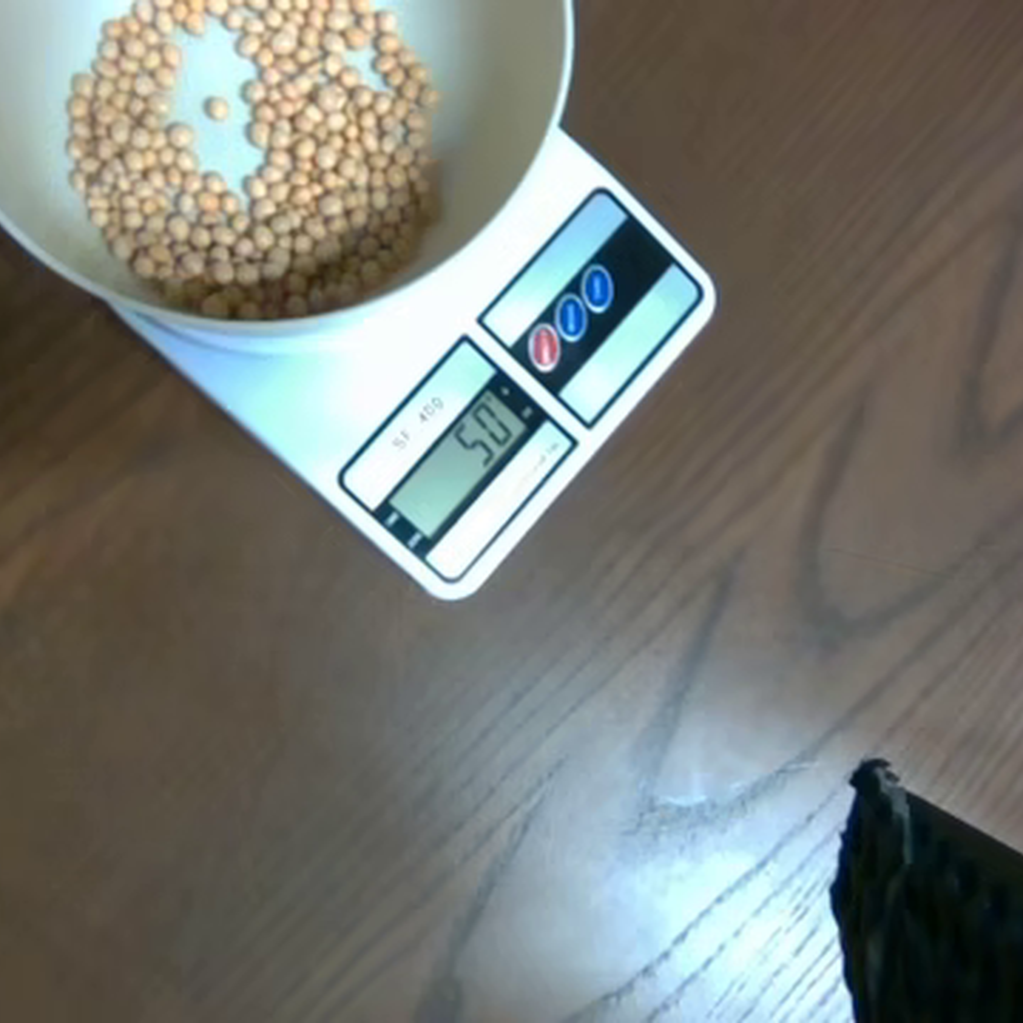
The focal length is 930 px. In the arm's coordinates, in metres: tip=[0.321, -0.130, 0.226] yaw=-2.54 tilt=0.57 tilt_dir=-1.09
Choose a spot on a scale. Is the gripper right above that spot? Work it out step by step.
Scale: at (444, 421)
Where the gripper would land: (358, 680)
Offset right in the picture ≈ 0.027 m
Offset up in the picture ≈ 0.088 m
Picture right, in the arm's axes = (cos(yaw), sin(yaw)) = (cos(-2.54), sin(-2.54)) = (-0.824, -0.566)
Picture up, in the arm's axes = (-sin(yaw), cos(yaw)) = (0.566, -0.824)
Move = offset right * picture right + offset up * picture up = 0.027 * (-0.824, -0.566) + 0.088 * (0.566, -0.824) = (0.028, -0.088) m
Target = tip + move = (0.321, -0.130) + (0.028, -0.088) = (0.349, -0.218) m
Length of the move = sqrt(0.028^2 + (-0.088)^2) = 0.092 m
Lined up (within 0.02 m)? 0.092 >= 0.02, so no
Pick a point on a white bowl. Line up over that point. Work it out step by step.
White bowl: at (1, 46)
Where the gripper would land: (358, 680)
Offset right in the picture ≈ -0.103 m
Offset up in the picture ≈ 0.176 m
Picture right, in the arm's axes = (cos(yaw), sin(yaw)) = (cos(-2.54), sin(-2.54)) = (-0.824, -0.566)
Picture up, in the arm's axes = (-sin(yaw), cos(yaw)) = (0.566, -0.824)
Move = offset right * picture right + offset up * picture up = -0.103 * (-0.824, -0.566) + 0.176 * (0.566, -0.824) = (0.184, -0.087) m
Target = tip + move = (0.321, -0.130) + (0.184, -0.087) = (0.505, -0.217) m
Length of the move = sqrt(0.184^2 + (-0.087)^2) = 0.204 m
Lined up before the move (within 0.02 m)? 0.204 >= 0.02, so no
